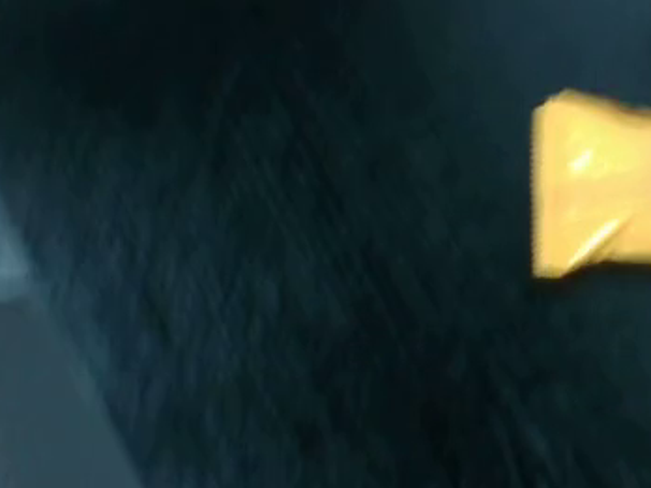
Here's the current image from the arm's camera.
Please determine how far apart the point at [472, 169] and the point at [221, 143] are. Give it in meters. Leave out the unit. 0.10
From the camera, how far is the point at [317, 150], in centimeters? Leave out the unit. 44
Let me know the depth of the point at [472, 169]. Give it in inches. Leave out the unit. 17
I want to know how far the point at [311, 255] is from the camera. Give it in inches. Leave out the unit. 17
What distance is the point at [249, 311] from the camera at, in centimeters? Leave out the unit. 42
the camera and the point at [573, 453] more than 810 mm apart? no
